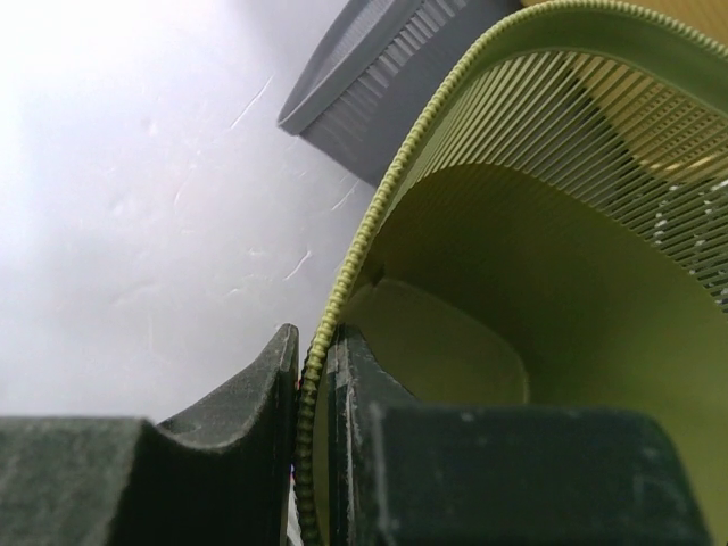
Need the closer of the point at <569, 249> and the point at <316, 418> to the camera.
the point at <316, 418>
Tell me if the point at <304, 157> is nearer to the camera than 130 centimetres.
yes
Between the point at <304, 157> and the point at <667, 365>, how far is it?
58.4 centimetres
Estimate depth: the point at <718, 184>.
23.4 centimetres
